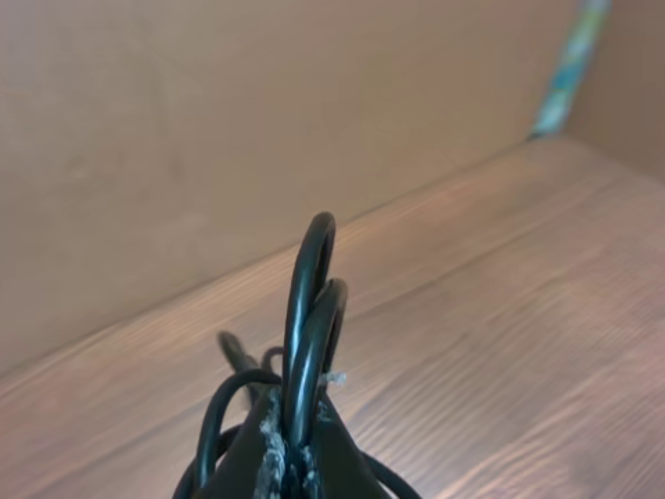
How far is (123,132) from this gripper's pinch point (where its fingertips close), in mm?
429

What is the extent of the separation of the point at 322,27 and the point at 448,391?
428 millimetres

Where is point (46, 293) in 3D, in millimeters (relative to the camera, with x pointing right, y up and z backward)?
(-326, -50, -490)

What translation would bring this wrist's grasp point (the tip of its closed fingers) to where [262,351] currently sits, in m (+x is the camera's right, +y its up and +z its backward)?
(-0.078, -0.089, -0.446)

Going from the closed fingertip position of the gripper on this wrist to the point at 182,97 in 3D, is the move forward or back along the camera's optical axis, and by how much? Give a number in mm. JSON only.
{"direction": "forward", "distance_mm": 360}

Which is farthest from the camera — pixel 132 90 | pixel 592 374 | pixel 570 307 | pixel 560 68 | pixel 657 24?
pixel 560 68

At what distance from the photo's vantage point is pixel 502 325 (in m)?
0.575

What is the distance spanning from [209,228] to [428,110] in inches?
14.44

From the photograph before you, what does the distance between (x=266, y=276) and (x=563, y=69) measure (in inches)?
25.45

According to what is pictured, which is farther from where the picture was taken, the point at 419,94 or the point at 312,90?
the point at 419,94

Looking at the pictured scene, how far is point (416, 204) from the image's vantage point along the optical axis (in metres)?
0.749

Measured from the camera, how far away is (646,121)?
0.777 m

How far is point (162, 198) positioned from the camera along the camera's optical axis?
50.9 cm

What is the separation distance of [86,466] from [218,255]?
28.6 centimetres

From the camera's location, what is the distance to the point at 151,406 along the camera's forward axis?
487mm

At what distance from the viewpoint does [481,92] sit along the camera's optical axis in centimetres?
72.8

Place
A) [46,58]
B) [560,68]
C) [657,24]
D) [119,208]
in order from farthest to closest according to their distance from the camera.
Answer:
[560,68] → [657,24] → [119,208] → [46,58]

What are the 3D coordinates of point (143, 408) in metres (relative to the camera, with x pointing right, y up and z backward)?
(-0.210, -0.176, -0.485)

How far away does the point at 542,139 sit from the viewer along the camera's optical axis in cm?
89.7

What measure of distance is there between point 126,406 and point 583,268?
0.618 m

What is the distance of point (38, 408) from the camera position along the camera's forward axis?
1.578 ft

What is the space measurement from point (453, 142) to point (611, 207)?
0.883 ft

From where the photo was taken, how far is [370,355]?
540 millimetres

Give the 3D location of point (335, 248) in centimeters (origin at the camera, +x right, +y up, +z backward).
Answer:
(0.4, 0.1, -67.0)

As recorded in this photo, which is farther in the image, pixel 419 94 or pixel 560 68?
pixel 560 68

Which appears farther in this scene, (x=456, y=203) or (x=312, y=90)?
(x=456, y=203)

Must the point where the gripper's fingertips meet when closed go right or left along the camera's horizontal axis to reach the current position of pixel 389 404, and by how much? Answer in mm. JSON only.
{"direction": "right", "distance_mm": 69}
